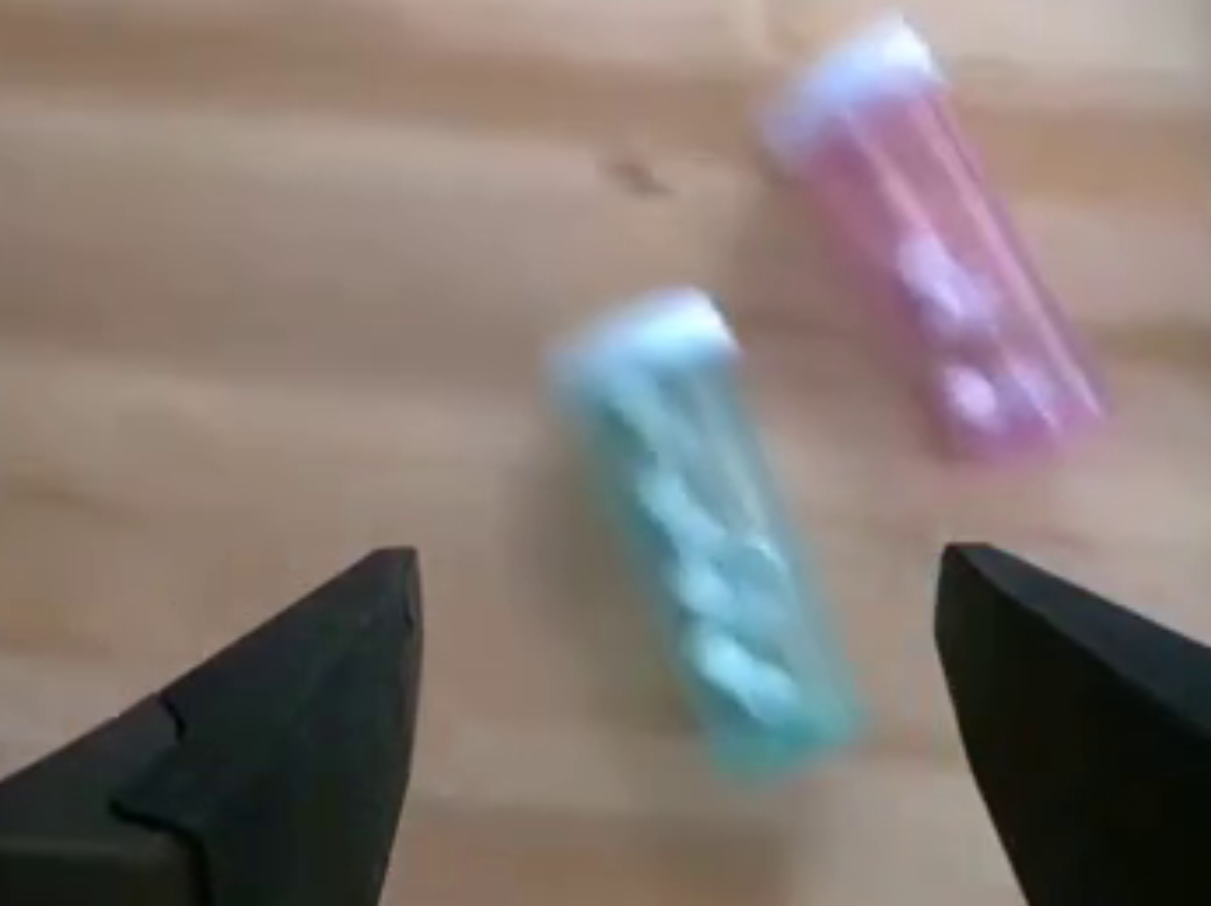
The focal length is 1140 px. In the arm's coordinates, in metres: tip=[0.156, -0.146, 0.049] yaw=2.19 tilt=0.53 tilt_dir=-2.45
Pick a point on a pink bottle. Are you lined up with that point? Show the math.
Pink bottle: pixel (866, 134)
Going straight down, the gripper lands at: (677, 588)
Error right in the image ≈ 0.032 m
Error up in the image ≈ 0.072 m
Image right, in the arm's axes = (cos(yaw), sin(yaw)) = (cos(2.19), sin(2.19)) = (-0.580, 0.814)
Image up, in the arm's axes = (-sin(yaw), cos(yaw)) = (-0.814, -0.580)
Move = error right * image right + error up * image up = 0.032 * (-0.580, 0.814) + 0.072 * (-0.814, -0.580) = (-0.077, -0.016) m
Goal = tip + move = (0.156, -0.146) + (-0.077, -0.016) = (0.079, -0.162) m
Length of the move = sqrt((-0.077)^2 + (-0.016)^2) = 0.079 m
Lined up (within 0.02 m)? 0.079 >= 0.02, so no
